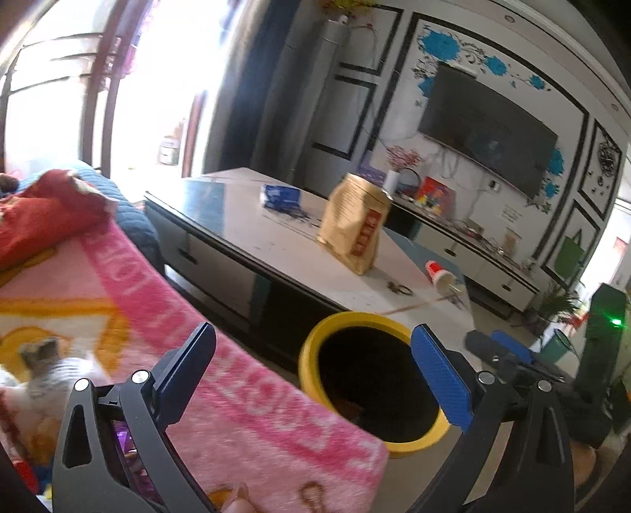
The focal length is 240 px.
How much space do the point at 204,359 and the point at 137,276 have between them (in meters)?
0.262

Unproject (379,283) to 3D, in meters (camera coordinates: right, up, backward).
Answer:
(0.194, -0.072, -0.702)

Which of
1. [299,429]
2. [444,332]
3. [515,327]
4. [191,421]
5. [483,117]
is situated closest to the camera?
[191,421]

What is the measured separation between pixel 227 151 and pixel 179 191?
37.52 inches

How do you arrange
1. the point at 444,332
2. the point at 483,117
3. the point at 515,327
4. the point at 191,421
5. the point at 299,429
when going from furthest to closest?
the point at 515,327 > the point at 483,117 > the point at 444,332 > the point at 299,429 > the point at 191,421

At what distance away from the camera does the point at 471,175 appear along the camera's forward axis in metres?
1.700

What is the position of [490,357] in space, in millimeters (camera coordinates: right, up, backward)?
(140, -78, -143)

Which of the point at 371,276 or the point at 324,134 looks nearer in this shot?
the point at 371,276

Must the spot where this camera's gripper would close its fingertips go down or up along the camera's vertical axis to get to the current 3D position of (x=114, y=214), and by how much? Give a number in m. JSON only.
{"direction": "up", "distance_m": 0.160}

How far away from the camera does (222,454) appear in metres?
0.144

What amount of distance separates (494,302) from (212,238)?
2178 millimetres

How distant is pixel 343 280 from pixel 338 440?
496 millimetres

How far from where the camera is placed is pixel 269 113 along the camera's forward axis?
1.762 meters

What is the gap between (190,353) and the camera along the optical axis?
0.083 m

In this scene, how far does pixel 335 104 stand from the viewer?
1.973m

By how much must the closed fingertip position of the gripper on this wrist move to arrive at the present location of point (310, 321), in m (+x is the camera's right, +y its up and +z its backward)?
(-0.008, -0.129, -0.496)

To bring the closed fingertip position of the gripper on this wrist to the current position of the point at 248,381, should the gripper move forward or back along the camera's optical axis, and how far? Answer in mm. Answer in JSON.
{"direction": "forward", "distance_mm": 86}

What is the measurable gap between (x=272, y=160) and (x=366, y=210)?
1688 millimetres

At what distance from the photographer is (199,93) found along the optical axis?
4.366 feet

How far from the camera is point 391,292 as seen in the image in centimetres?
68.8

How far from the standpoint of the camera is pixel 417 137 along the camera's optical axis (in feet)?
5.890

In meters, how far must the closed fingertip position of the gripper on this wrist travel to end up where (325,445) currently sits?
0.148

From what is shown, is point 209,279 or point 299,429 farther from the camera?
point 209,279

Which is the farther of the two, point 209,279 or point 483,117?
point 483,117

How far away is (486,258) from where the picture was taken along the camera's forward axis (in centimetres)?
156.4

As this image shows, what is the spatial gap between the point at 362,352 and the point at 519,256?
2.269 metres

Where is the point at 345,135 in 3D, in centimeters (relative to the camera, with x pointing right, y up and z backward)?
(30.1, 117.5, -207.2)
